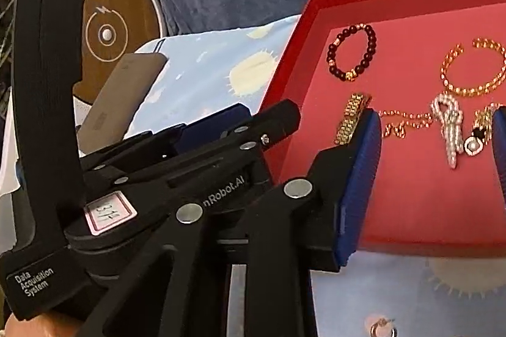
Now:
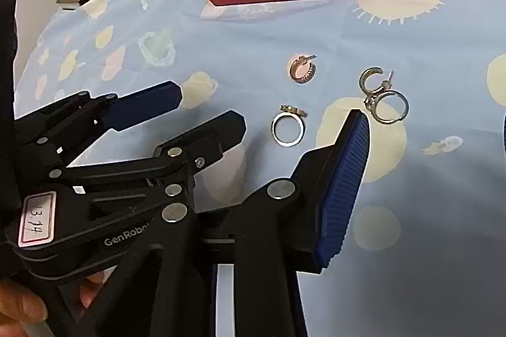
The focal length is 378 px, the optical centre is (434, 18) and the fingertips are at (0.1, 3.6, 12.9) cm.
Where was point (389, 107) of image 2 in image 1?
out of view
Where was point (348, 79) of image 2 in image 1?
out of view
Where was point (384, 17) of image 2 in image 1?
[464, 290]
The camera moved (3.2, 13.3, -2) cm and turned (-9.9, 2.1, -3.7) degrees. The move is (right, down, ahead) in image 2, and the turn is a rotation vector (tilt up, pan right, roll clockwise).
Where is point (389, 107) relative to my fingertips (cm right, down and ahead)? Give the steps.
In image 1: out of view, so can't triangulate
Depth by eye ≈ 20.1 cm
Right of the camera ≈ -2.5 cm
Down from the camera ≈ 4.9 cm
From the fingertips = (right, down, depth) - fingertips = (-2.5, 4.9, 20.1) - (0.1, 3.6, 12.9) = (-2.6, 1.3, 7.2) cm
Would the fingertips close on that exact spot? no
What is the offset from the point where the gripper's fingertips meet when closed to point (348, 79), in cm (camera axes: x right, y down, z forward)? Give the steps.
In image 1: out of view, so can't triangulate
Depth by eye ≈ 21.7 cm
Right of the camera ≈ -5.1 cm
Down from the camera ≈ 3.6 cm
From the fingertips = (right, down, depth) - fingertips = (-5.1, 3.6, 21.7) - (0.1, 3.6, 12.9) = (-5.2, 0.0, 8.8) cm
Would the fingertips close on that exact spot? no
